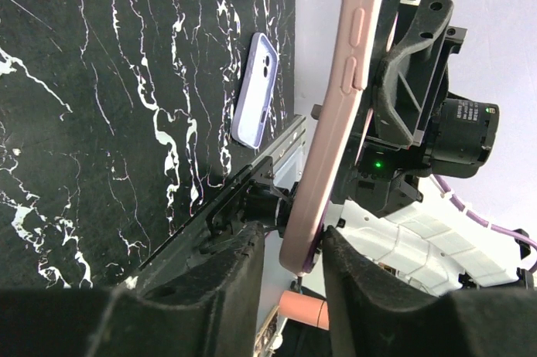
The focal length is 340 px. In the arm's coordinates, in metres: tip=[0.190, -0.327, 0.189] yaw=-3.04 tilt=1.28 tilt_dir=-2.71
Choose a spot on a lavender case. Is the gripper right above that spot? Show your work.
Lavender case: pixel (255, 88)
Where the gripper would land: (8, 171)
Offset right in the image ≈ 0.331 m
Offset up in the image ≈ -0.038 m, after correcting for the viewing angle (in raw pixels, the point is above the landing spot)
Image right, in the arm's axes = (cos(yaw), sin(yaw)) = (cos(-3.04), sin(-3.04)) = (-0.995, -0.101)
Image up, in the arm's axes = (-sin(yaw), cos(yaw)) = (0.101, -0.995)
Move = offset right · image right + offset up · image up = 0.331 · (-0.995, -0.101) + (-0.038) · (0.101, -0.995) = (-0.333, 0.004) m
New position = tip + move = (0.190, -0.327) + (-0.333, 0.004) = (-0.143, -0.323) m
Length of the move = √((-0.333)² + 0.004²) = 0.333 m
Lined up (within 0.02 m)? 0.333 ≥ 0.02, so no
